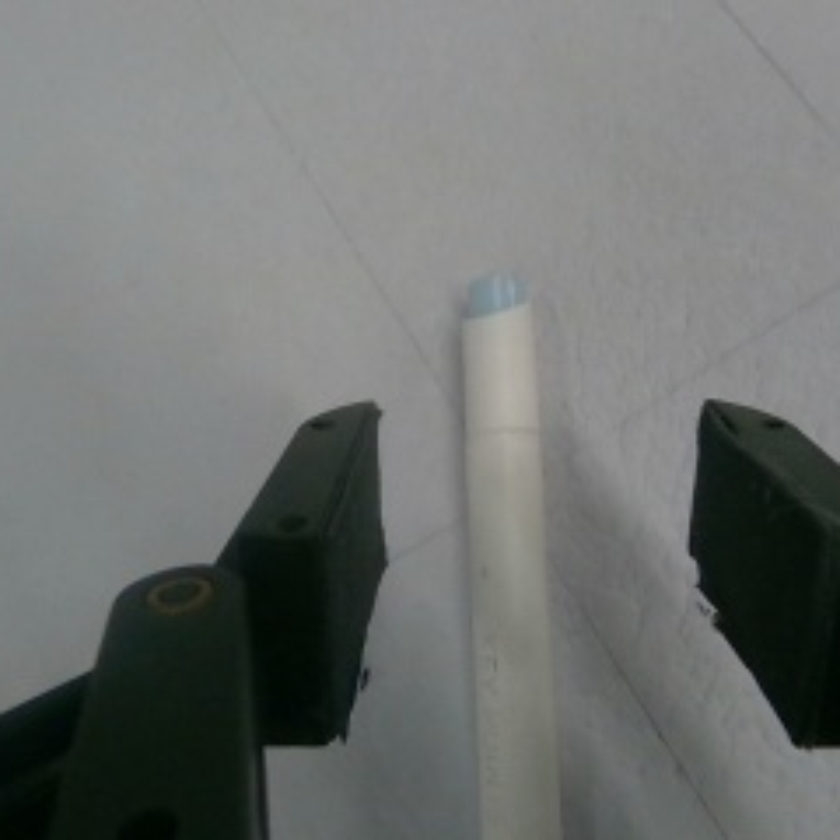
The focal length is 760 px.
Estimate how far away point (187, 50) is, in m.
0.159
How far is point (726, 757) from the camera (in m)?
0.127
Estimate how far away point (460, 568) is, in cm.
13.5
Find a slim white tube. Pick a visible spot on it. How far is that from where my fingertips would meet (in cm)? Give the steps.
Where the fingertips would meet: pixel (531, 463), depth: about 11.2 cm
Slim white tube: pixel (505, 477), depth: about 13.5 cm
Forward = object depth - fingertip depth = 13.5 - 11.2 = 2.3 cm
Right of the fingertips: about -0.3 cm
Down from the fingertips: about 0.4 cm
Straight-line distance = sqrt(forward^2 + right^2 + down^2) = sqrt(2.3^2 + (-0.3)^2 + 0.4^2) = 2.4 cm
